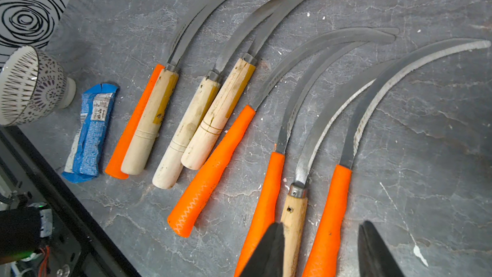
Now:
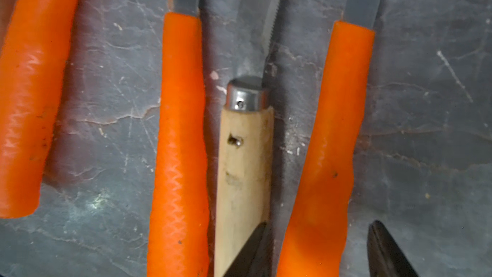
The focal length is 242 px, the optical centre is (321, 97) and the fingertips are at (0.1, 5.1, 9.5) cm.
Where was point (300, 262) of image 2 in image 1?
out of view
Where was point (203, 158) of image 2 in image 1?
[272, 219]
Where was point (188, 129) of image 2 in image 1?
[269, 203]
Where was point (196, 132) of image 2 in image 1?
[272, 205]
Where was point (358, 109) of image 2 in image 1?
[343, 204]
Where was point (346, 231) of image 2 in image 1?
[336, 271]
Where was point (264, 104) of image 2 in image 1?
[304, 195]
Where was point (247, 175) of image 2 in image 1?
[292, 227]
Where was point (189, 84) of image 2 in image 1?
[275, 182]
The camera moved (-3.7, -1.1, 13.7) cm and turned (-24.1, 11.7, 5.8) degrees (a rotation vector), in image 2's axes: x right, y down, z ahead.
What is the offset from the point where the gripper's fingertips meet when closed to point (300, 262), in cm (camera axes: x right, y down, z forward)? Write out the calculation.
In image 1: out of view, so can't triangulate
Depth by eye: about 10.4 cm
Right of the camera: about -0.9 cm
Down from the camera: about 6.6 cm
From the fingertips = (right, down, depth) - fingertips = (-0.9, 6.6, 10.4) - (0.1, 5.1, 9.5) = (-1.0, 1.5, 0.9) cm
Is that point where the fingertips would close? maybe
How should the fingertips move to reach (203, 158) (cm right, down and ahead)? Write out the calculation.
In image 1: (272, 219)
Lens distortion: small, but non-square pixels can throw off triangulation
Depth by eye: about 11.0 cm
Right of the camera: about -5.4 cm
Down from the camera: about 2.6 cm
From the fingertips = (right, down, depth) - fingertips = (-5.4, 2.6, 11.0) - (0.1, 5.1, 9.5) = (-5.5, -2.5, 1.5) cm
Is that point where the fingertips would close? no
